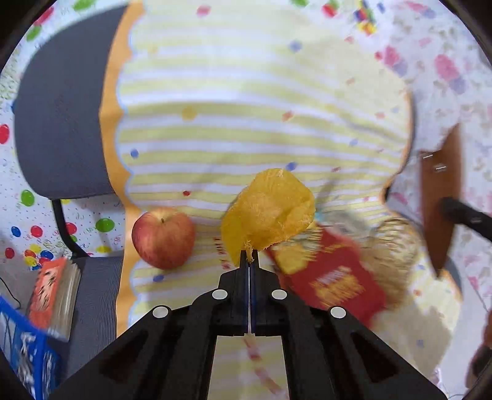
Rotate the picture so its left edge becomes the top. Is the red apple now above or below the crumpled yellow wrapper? above
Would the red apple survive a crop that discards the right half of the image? yes
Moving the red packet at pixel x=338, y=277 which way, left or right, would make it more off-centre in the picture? right
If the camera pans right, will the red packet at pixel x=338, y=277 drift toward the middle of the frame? yes
